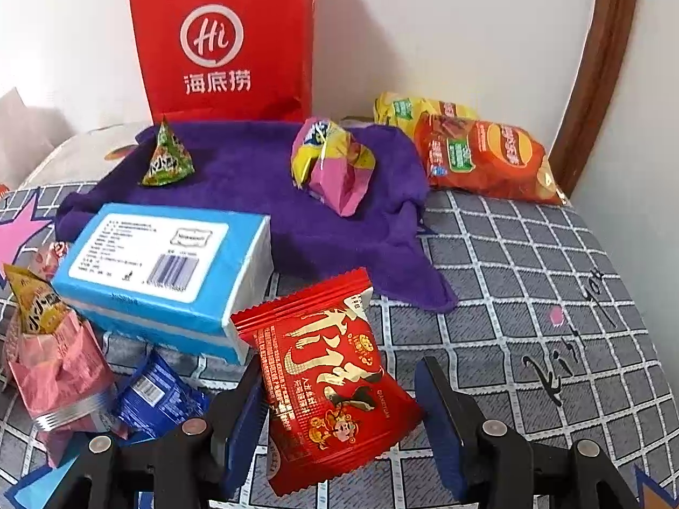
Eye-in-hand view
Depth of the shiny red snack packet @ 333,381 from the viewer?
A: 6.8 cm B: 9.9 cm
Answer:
B
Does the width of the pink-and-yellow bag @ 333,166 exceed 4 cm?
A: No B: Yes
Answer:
B
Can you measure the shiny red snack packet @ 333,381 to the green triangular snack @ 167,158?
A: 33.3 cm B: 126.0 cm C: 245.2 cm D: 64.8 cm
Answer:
A
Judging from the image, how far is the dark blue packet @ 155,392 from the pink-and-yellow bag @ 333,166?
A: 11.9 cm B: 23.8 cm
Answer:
B
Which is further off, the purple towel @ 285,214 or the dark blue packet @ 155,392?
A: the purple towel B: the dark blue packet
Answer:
A
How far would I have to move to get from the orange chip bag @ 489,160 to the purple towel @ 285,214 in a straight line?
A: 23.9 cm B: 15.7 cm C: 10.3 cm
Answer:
A
